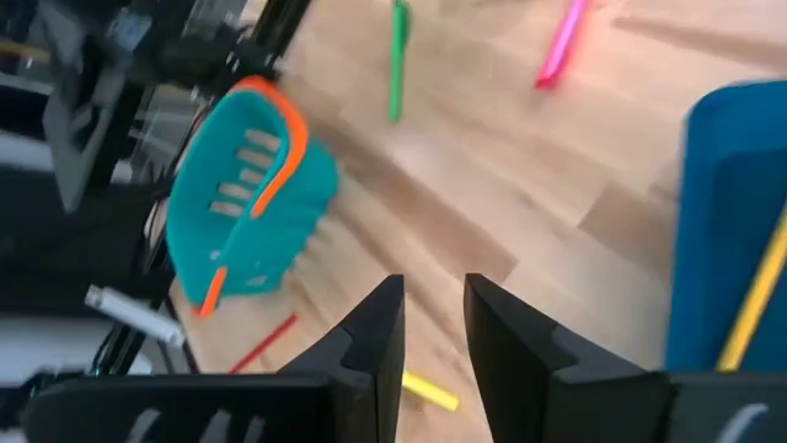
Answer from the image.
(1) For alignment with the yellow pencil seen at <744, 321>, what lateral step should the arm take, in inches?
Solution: 6.9 in right
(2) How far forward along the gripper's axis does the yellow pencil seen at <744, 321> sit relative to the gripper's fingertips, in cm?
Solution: 8.6 cm
